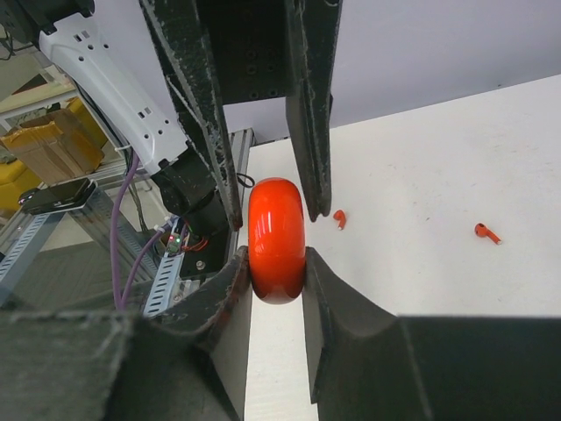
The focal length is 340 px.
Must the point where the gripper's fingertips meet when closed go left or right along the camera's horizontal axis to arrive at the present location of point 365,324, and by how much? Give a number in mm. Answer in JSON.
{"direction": "right", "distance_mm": 19}

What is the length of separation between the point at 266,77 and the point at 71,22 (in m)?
0.349

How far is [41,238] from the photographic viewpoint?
2.331 feet

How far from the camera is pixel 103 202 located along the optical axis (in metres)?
0.806

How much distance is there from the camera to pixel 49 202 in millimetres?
745

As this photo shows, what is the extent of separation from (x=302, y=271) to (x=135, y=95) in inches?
15.43

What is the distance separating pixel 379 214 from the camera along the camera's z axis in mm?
482

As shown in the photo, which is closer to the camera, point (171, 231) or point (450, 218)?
point (450, 218)

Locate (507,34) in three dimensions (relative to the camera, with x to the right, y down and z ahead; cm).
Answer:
(43.2, -34.1, 64.5)

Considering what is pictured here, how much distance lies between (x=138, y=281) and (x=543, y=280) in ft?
1.786

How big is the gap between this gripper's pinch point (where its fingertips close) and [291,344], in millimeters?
263

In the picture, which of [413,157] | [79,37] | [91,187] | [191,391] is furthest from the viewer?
[91,187]

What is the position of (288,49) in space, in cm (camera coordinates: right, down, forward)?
(0.3, -7.4, 15.5)

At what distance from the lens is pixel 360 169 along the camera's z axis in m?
0.566

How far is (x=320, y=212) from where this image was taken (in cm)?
13.6

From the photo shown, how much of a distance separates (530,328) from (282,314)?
392 millimetres

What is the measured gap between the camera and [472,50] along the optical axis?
2.185ft

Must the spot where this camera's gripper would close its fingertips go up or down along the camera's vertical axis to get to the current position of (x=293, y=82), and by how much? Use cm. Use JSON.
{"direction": "up", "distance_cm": 7.2}

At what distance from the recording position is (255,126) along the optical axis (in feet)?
2.580

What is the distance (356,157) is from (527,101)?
0.306 meters

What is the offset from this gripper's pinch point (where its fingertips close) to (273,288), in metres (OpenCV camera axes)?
(-0.001, 0.008, -0.032)

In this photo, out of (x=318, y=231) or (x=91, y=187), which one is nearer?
(x=318, y=231)

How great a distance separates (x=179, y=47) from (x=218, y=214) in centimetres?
41.4

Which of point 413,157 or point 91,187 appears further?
point 91,187

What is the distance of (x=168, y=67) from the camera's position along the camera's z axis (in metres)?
0.146

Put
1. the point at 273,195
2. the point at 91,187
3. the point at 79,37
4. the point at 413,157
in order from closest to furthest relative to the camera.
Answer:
the point at 273,195 → the point at 79,37 → the point at 413,157 → the point at 91,187

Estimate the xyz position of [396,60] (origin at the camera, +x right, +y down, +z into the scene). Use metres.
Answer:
(0.231, -0.307, 0.681)
